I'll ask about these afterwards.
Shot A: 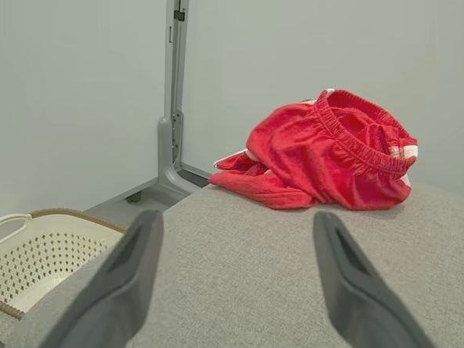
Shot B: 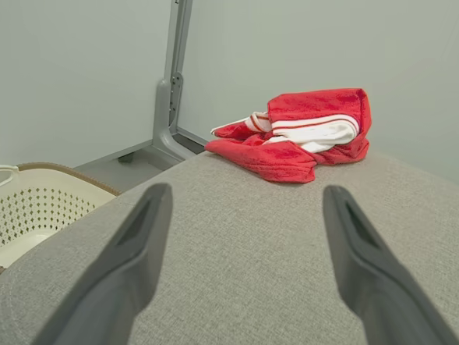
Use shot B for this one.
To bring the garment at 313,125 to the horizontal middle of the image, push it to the left.
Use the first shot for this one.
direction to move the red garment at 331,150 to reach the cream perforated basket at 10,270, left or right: left
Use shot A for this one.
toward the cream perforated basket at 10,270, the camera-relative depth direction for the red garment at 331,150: farther
